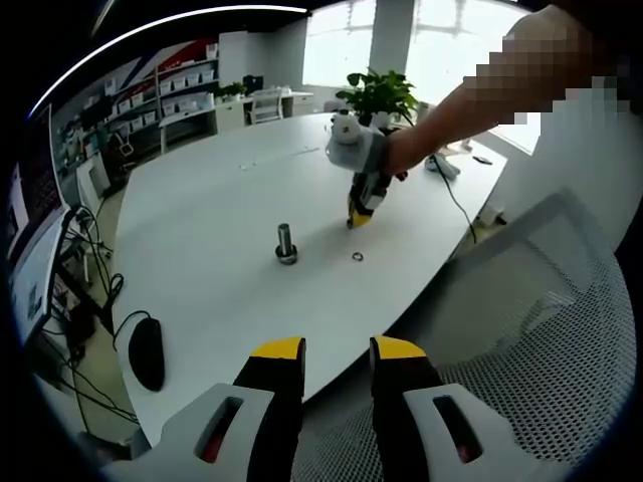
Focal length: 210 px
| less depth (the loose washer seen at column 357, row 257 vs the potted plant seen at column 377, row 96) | The loose washer. |
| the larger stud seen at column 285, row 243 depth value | 12.8 inches. |
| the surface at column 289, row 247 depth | 13.1 inches. |
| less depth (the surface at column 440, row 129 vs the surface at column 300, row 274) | The surface at column 440, row 129. |
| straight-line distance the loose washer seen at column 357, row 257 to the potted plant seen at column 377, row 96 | 36.8 inches. |
